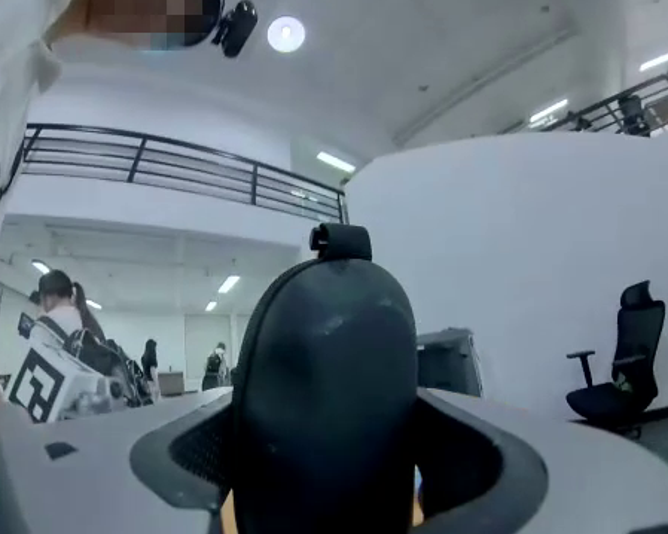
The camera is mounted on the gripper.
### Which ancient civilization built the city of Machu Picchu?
The Inca built Machu Picchu in the mountains of Peru.

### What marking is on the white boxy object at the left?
It has a bold black-and-white square marker pattern, like a fiducial tag.

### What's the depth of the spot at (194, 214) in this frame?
2.14 m

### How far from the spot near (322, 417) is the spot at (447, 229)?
2.29 m

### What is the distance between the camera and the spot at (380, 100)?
3.71 m

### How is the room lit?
Brightly, by white ceiling lights.

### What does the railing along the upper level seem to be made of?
The railing seems to be made of dark painted metal.

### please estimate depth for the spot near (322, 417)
0.08 m

